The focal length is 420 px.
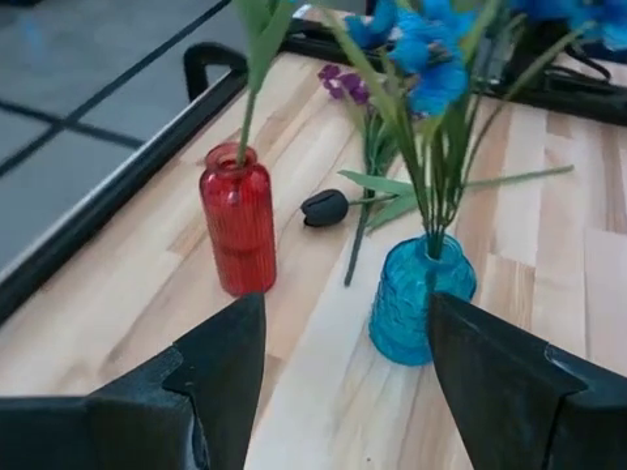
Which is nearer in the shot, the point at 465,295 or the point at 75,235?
the point at 465,295

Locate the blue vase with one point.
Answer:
(419,300)

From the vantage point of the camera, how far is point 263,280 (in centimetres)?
35.9

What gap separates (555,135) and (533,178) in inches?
4.11

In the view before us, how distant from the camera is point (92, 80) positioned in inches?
89.13

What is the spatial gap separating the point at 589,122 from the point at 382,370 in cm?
47.2

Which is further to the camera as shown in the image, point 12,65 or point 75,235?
point 12,65

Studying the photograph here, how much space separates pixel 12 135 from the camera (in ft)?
6.33

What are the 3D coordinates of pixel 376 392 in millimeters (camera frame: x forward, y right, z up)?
(316, 47, -118)

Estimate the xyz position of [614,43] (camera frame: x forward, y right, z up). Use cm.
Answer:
(20.4, 14.4, 9.2)

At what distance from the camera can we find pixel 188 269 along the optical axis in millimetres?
386

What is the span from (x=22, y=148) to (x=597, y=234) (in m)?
2.18

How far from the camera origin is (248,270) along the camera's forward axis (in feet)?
1.12

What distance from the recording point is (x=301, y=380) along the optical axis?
1.052ft

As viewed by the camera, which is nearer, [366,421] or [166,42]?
[366,421]

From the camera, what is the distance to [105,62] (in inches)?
94.40

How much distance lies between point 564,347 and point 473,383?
0.33 m

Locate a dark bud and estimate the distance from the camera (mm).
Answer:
[324,206], 409 mm

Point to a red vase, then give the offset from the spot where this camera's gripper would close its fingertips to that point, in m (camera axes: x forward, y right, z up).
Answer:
(238, 218), offset (0.190, -0.062, 0.032)

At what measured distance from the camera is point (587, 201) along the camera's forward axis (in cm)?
46.4
